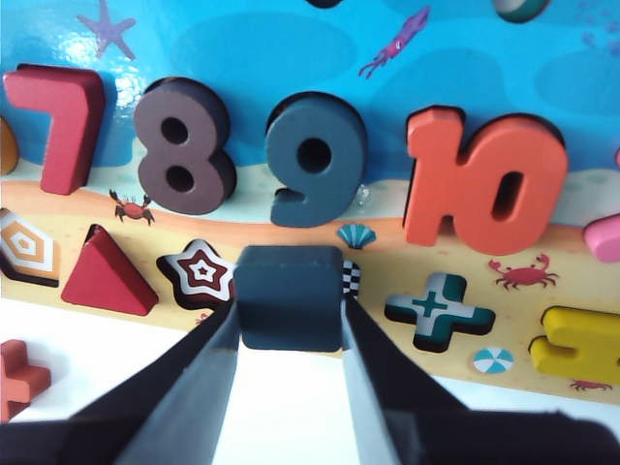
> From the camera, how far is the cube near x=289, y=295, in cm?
about 11.9 cm
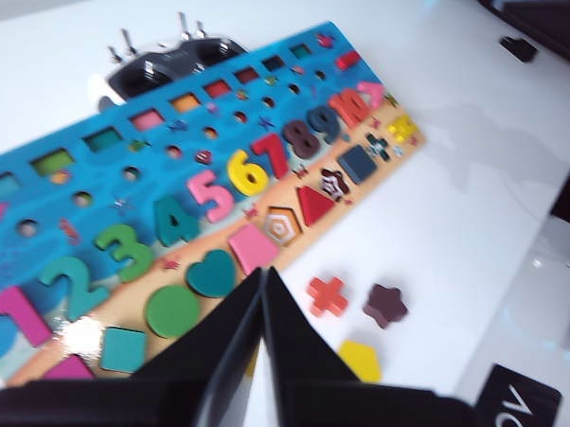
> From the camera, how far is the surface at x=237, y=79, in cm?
about 43.5 cm
